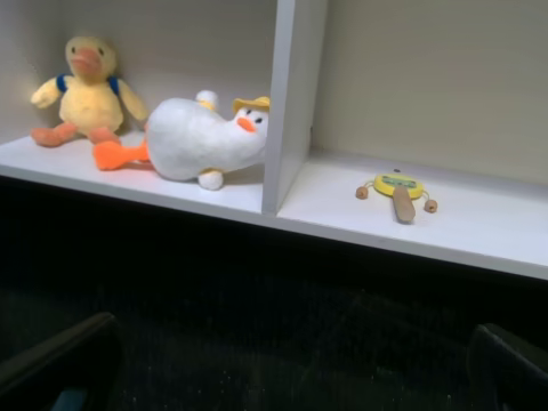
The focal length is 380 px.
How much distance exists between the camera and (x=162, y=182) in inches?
14.23

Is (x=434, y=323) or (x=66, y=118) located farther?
(x=66, y=118)

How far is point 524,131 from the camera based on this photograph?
42.2cm

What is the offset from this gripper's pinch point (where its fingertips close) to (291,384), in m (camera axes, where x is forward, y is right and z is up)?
(0.179, 0.006, -0.103)

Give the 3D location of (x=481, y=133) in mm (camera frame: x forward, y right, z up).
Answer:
(434, 250, 88)

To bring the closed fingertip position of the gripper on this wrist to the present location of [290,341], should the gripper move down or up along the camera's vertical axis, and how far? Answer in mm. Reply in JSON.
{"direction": "down", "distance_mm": 84}

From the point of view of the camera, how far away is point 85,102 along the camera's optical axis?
425 mm

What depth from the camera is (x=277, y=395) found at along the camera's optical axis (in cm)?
26.9

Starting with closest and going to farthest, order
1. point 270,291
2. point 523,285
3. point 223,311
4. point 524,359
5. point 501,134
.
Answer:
point 524,359
point 223,311
point 270,291
point 523,285
point 501,134

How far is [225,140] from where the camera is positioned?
13.19 inches

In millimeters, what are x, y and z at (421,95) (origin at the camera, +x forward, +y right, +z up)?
(430, 175, 130)

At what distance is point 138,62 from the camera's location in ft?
1.514

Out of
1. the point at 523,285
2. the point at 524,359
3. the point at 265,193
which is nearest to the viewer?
the point at 524,359

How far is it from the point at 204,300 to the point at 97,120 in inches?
9.46

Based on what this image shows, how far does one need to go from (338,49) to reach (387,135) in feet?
0.392

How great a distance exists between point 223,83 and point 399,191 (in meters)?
0.242

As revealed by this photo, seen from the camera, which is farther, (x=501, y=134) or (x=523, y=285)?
(x=501, y=134)

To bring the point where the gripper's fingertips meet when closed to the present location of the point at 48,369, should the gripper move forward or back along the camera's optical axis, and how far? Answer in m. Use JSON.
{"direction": "back", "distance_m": 0.027}

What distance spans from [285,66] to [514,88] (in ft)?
0.987

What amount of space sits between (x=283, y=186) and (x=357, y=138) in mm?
184

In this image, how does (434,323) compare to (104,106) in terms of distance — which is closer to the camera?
(434,323)

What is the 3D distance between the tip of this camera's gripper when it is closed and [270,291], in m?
0.276

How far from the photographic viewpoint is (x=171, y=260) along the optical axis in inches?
15.79

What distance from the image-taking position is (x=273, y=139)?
290mm

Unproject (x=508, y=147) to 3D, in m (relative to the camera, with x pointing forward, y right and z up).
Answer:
(0.435, 0.286, 0.070)

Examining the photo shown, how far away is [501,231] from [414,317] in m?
0.114

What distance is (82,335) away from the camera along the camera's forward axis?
0.278 feet
